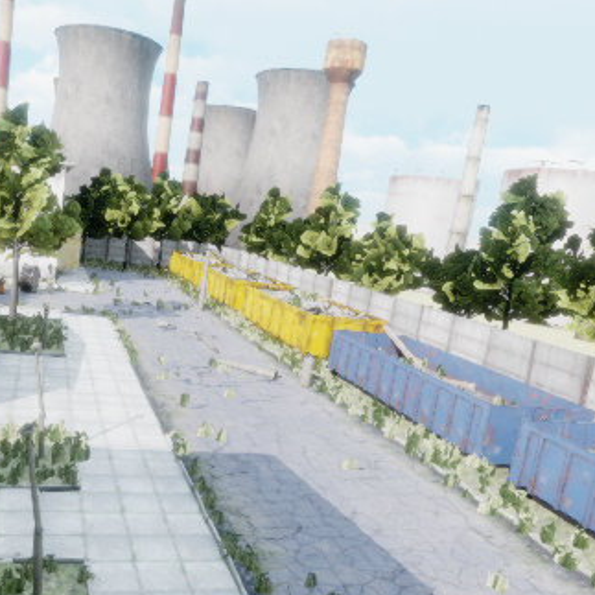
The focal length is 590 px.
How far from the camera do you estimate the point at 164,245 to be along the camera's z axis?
240 ft

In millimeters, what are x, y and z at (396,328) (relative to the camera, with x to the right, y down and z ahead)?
(5978, 2046, 39701)

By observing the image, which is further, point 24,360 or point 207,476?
point 24,360

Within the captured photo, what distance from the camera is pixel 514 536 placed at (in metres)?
17.1

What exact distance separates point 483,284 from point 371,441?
15706 millimetres

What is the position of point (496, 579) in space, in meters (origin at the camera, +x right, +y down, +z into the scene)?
(4.25, 6.28, 14.14)

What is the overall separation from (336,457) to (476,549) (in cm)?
546

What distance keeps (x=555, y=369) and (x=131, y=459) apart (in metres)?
19.8

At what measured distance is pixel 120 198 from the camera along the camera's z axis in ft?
208

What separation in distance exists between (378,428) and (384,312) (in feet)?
57.6

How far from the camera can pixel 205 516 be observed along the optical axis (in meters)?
14.2

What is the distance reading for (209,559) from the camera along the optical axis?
1272 centimetres

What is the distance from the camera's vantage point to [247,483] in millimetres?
16881

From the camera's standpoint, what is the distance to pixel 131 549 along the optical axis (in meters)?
12.3

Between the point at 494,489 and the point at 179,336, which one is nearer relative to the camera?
the point at 494,489

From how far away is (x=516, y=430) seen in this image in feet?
73.3

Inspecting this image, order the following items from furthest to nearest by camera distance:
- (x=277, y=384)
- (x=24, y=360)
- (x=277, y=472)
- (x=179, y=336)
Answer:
(x=179, y=336) → (x=277, y=384) → (x=24, y=360) → (x=277, y=472)

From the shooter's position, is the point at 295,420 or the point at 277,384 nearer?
the point at 295,420

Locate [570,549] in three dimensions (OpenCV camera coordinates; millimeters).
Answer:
(6940, 6672, 17155)

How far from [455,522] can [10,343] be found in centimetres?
2036

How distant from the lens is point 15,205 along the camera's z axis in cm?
2811

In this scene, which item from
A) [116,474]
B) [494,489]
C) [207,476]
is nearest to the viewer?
[116,474]

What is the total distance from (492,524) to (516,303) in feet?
63.4
